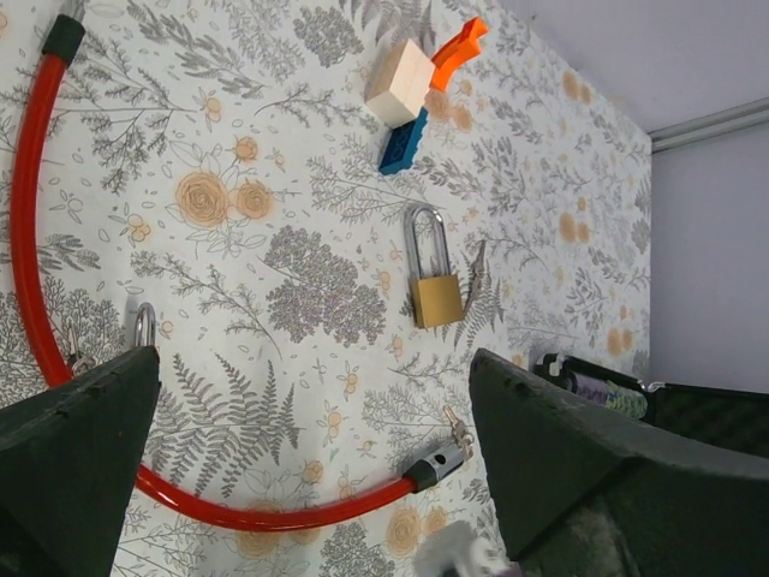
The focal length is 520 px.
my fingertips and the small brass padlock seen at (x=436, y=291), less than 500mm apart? yes
